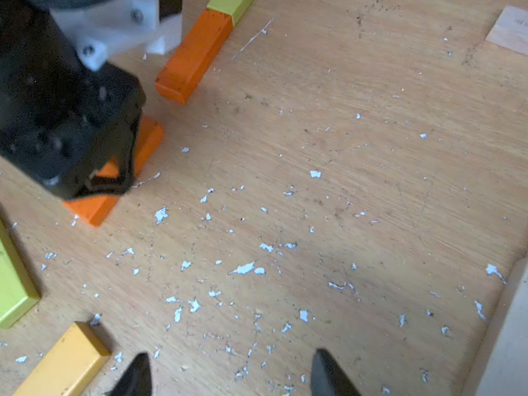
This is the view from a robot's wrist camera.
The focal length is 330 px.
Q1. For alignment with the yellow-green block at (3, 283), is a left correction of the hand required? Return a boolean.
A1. true

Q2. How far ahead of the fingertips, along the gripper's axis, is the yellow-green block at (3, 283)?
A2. 0.112 metres.

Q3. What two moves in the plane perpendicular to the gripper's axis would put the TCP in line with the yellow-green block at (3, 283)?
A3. 0.152 metres left, then 0.075 metres down.

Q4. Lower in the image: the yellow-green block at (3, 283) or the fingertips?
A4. The fingertips.

